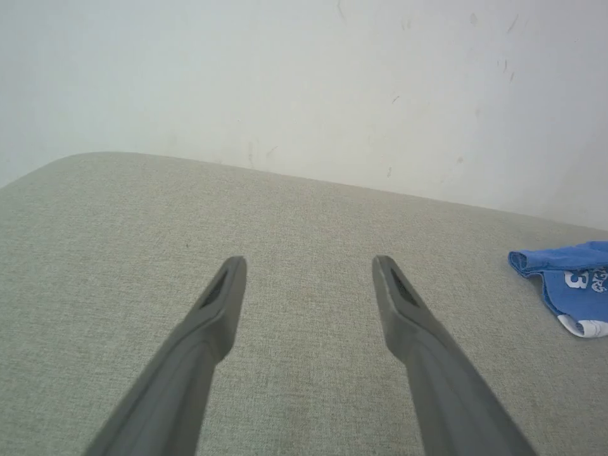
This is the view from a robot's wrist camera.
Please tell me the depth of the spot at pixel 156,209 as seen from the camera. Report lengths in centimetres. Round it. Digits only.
33
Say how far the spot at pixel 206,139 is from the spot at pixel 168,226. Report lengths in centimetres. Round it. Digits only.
33
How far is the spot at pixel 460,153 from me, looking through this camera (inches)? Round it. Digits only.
22
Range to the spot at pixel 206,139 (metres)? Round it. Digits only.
0.59
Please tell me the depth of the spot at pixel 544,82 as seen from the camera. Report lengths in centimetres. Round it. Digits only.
50
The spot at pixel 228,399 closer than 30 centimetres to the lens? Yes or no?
Yes
